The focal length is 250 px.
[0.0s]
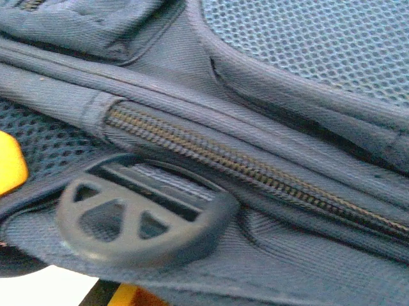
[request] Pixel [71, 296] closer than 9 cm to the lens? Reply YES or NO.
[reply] NO.
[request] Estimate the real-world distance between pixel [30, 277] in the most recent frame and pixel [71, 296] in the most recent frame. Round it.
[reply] It comes to 4 cm.
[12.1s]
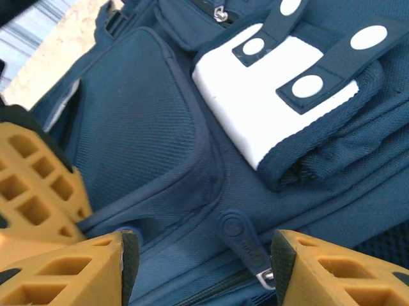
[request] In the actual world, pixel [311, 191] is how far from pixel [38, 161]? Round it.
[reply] I'd say 12 cm.
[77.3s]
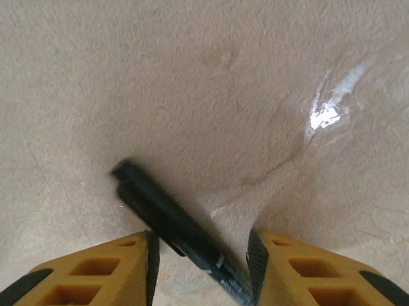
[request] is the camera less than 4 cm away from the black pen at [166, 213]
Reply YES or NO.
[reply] NO.
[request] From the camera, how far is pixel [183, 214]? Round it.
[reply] I'd say 9 cm.
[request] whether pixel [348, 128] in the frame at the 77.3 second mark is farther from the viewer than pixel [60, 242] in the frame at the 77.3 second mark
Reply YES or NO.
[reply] NO.
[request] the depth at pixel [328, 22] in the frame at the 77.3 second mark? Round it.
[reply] 6 cm.
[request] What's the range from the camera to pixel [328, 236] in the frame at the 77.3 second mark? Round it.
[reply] Estimated at 9 cm.
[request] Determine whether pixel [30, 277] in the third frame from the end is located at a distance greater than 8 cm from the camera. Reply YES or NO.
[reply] YES.
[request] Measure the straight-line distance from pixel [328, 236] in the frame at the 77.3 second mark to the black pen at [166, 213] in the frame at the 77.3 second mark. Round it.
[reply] Around 6 cm.
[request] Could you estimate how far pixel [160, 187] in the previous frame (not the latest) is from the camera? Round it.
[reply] Somewhere near 10 cm.
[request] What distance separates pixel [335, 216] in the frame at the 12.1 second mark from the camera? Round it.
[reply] Depth: 11 cm.
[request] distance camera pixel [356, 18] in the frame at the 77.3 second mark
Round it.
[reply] Depth: 6 cm.
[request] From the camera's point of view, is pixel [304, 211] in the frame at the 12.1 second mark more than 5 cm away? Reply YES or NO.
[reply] YES.
